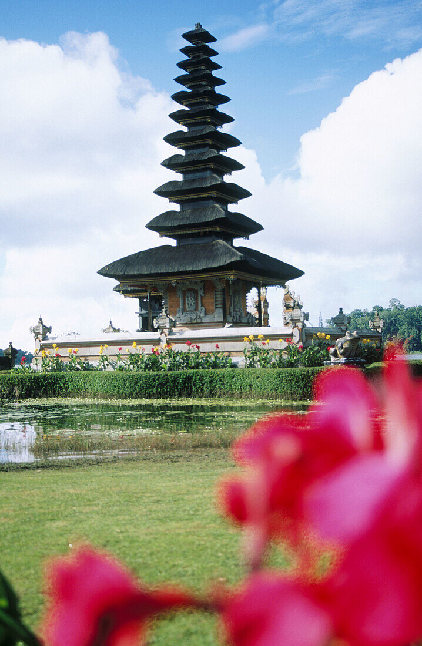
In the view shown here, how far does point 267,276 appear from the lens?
27.7m

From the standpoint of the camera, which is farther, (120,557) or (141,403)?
(141,403)

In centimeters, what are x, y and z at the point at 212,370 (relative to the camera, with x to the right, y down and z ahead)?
(4, 135, 1609)

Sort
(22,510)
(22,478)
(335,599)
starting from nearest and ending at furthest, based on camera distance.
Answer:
(335,599) → (22,510) → (22,478)

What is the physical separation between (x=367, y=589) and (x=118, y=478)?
5.92 m

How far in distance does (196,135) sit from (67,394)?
15.3 metres

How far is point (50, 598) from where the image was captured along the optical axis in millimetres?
371

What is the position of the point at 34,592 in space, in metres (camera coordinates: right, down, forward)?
(-0.91, 1.39, 2.95)

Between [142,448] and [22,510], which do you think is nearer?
[22,510]

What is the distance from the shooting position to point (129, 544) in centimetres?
362

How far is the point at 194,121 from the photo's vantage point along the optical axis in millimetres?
28797

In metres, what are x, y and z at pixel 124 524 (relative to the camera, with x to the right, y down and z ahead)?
(-0.62, 1.44, 4.10)

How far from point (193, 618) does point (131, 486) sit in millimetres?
2981

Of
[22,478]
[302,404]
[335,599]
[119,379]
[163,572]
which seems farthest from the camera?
[119,379]

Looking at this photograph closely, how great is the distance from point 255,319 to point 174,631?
86.9 ft

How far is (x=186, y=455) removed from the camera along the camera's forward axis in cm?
737

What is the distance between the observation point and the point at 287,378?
588 inches

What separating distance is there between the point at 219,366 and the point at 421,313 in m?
63.1

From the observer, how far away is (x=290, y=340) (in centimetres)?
1838

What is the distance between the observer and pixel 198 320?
25.9 meters

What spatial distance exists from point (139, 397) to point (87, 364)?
4147 millimetres

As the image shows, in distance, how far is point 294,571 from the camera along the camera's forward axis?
37 cm

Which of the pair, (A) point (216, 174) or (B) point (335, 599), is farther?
(A) point (216, 174)
